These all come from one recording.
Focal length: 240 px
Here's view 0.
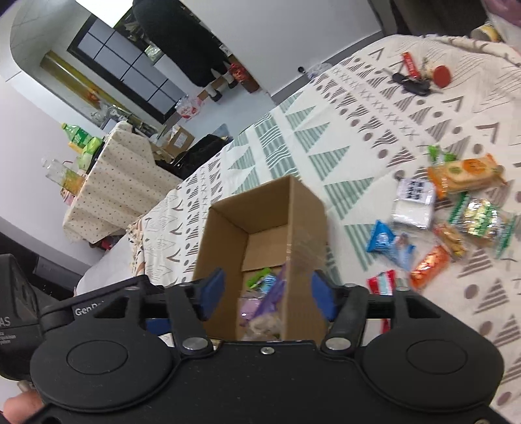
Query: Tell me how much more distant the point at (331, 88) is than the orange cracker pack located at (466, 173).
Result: Around 269 millimeters
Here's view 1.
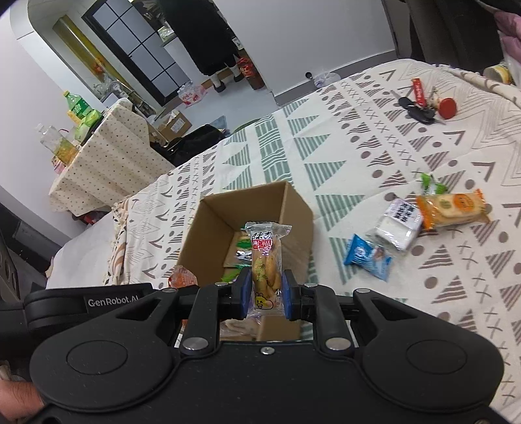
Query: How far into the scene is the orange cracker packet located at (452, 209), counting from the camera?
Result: Around 224 millimeters
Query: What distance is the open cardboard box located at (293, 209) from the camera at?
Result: Around 289 millimeters
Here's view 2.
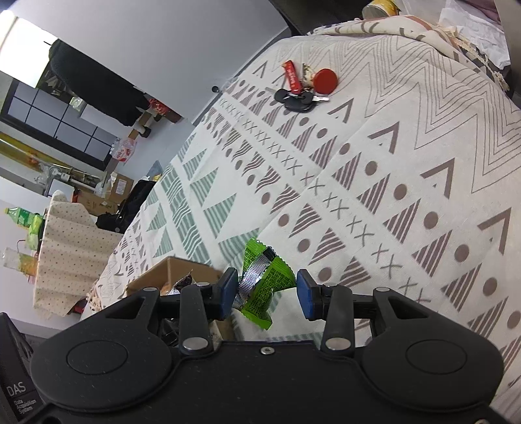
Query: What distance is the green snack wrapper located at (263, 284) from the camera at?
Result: Around 139 millimeters
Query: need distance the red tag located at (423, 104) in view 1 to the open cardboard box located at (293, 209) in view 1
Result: Around 330 millimeters
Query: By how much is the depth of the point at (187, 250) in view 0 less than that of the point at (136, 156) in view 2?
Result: 1569 millimeters
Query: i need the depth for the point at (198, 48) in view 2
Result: Around 1124 millimeters
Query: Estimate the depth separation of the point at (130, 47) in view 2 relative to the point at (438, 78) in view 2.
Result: Around 727 millimeters
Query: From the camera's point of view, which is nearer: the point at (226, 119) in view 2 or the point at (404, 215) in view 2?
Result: The point at (404, 215) in view 2
